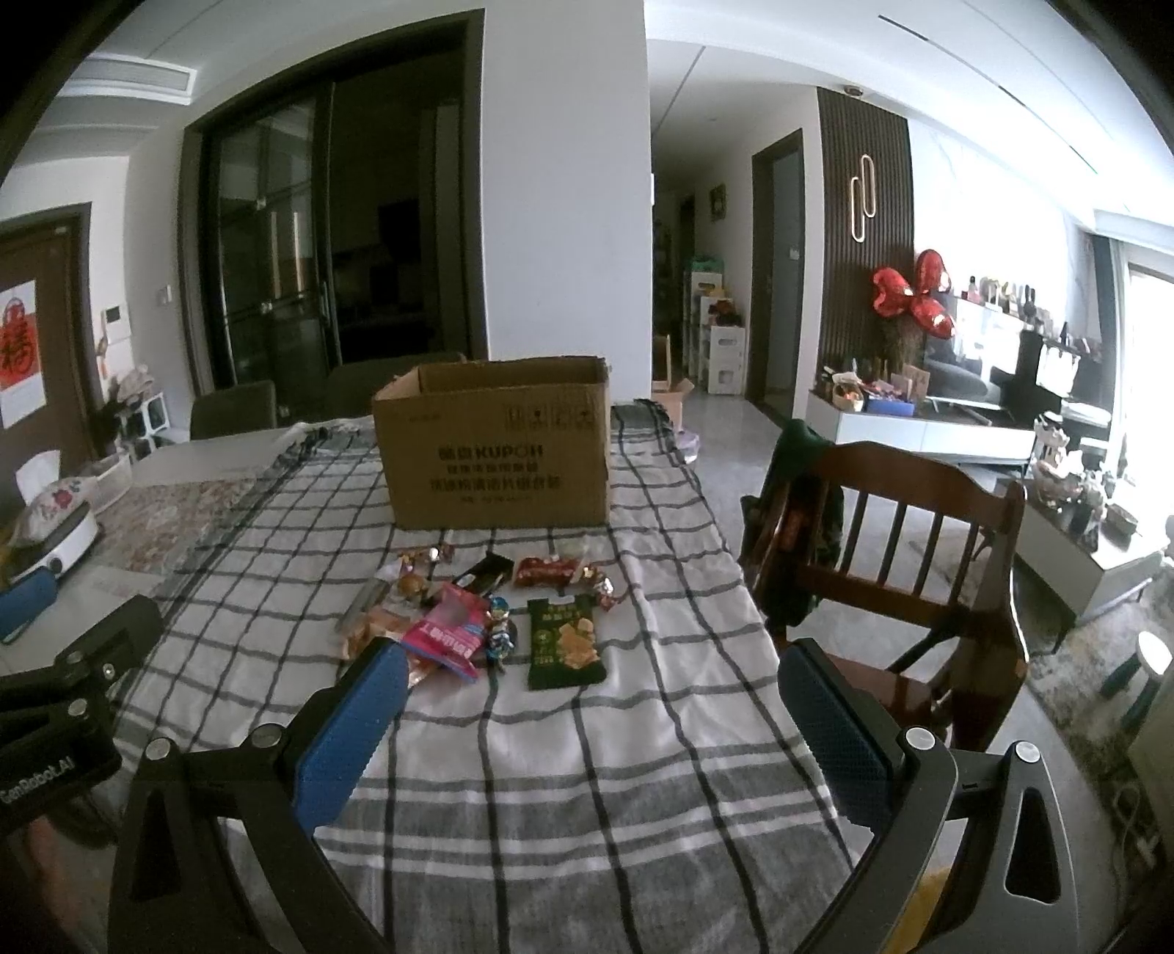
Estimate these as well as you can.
Of the cardboard box near (478, 442) and the green packet near (564, 657), which object has the smaller physical size?

the green packet

The location of the pink packet near (450, 634): how do I move the green packet near (564, 657) there, using the camera's left/right, up/down and forward/back? (Unit: inches) Round it.

left 3 in, then up 1 in, then back 0 in

Vertically in the image, from the cardboard box near (478, 442) to the green packet near (564, 657): up or down?

down

